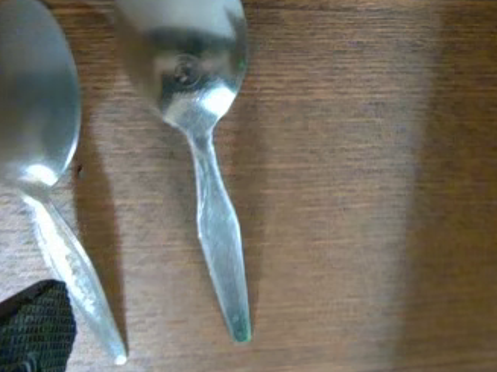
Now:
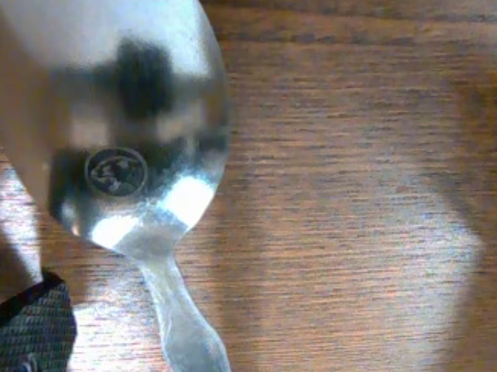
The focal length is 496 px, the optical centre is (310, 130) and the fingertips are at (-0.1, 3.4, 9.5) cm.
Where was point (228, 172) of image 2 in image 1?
[244, 98]
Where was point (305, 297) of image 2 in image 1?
[295, 205]
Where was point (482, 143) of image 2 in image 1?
[407, 80]
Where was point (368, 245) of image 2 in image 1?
[337, 160]
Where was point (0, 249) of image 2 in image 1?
[89, 156]
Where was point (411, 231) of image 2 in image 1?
[366, 149]
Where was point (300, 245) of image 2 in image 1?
[291, 158]
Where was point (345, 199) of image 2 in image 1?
[320, 122]
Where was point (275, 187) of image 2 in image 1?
[274, 111]
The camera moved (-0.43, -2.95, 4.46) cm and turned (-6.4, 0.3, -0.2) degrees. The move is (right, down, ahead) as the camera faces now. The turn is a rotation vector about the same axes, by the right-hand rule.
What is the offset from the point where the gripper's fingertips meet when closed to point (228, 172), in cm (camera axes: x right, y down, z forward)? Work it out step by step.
Same point in image 1: (244, 98)
Lens distortion: small
Corrected for the turn = (244, 98) rotated by (6.4, -0.3, 0.2) degrees = (241, 41)
Shift in y = 41 − 172 = -131 px
Pixels from centre = 41 − 130 = -89 px
Depth = (focal length × move down − pixels from centre × move ahead) / shift = (496 × (-2.95) − (-89) × 4.46) / (-131) = (-1463.2 − (-396.94)) / (-131) = -1066.26 / (-131) = 8.1 cm
Right of the camera = (x − centre x) × depth / focal length = (228 − 310) × 8.1 / 496 = -1.3 cm
Down from the camera = (y − centre y) × depth / focal length = (172 − 130) × 8.1 / 496 = 0.7 cm
Offset = (right, down, depth) − fingertips = (-1.3, 0.7, 8.1) − (-0.1, 3.4, 9.5) = (-1.2, -2.7, -1.4) cm
Is that point where the fingertips would close? no
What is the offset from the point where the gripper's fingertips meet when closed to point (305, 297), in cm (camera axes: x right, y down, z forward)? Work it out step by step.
Same point in image 1: (295, 205)
Lens distortion: small
Corrected for the turn = (295, 205) rotated by (6.4, -0.3, 0.2) degrees = (292, 149)
Shift in y = 149 − 297 = -148 px
Pixels from centre = 149 − 130 = 19 px
Depth = (focal length × move down − pixels from centre × move ahead) / shift = (496 × (-2.95) − 19 × 4.46) / (-148) = (-1463.2 − 84.74) / (-148) = -1547.94 / (-148) = 10.5 cm
Right of the camera = (x − centre x) × depth / focal length = (305 − 310) × 10.5 / 496 = -0.1 cm
Down from the camera = (y − centre y) × depth / focal length = (297 − 130) × 10.5 / 496 = 3.5 cm
Offset = (right, down, depth) − fingertips = (-0.1, 3.5, 10.5) − (-0.1, 3.4, 9.5) = (0.0, 0.1, 1.0) cm
Is that point where the fingertips would close? maybe
